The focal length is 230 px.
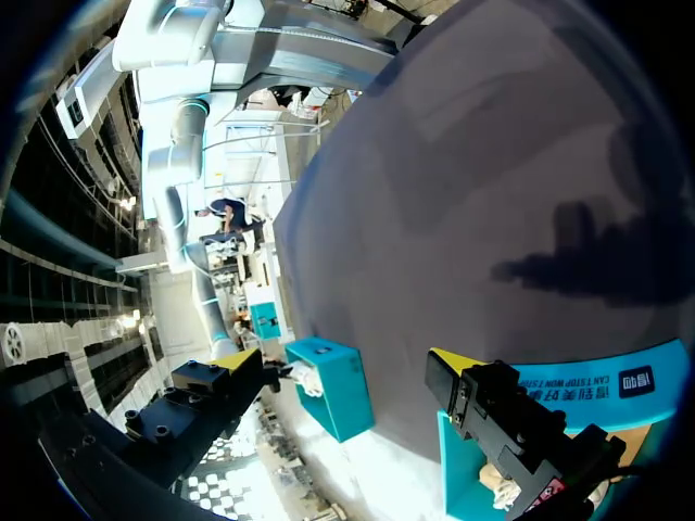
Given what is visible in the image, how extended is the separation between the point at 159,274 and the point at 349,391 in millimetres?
6980

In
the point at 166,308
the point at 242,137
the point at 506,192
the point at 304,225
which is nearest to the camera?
the point at 506,192

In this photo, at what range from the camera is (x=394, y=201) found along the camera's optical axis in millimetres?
448

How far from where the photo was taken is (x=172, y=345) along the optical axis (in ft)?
16.64

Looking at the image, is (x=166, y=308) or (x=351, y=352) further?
(x=166, y=308)

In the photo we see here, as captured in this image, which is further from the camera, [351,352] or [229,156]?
[229,156]

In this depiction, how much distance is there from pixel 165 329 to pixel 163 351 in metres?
0.73

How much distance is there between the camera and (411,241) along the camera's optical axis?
1.410ft

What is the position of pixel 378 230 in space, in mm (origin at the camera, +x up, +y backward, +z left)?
(78, -508, -73)

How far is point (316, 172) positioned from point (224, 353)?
2.342ft

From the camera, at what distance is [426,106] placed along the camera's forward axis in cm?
32.8

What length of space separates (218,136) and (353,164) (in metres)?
3.42

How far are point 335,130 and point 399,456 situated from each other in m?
2.83

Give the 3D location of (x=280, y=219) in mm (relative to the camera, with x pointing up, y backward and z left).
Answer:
(236, -1134, 335)

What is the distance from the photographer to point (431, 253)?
0.39 meters

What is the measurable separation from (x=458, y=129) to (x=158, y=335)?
304.34 inches

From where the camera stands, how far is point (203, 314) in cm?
80.0

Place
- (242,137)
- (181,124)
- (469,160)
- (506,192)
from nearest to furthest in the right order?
(506,192), (469,160), (181,124), (242,137)

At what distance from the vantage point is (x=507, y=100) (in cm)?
20.2

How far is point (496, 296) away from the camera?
0.952ft

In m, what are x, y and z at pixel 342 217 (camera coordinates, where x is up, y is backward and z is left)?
(0.133, -0.627, 0.009)

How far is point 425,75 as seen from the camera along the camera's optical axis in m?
0.30

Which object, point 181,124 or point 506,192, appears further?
point 181,124
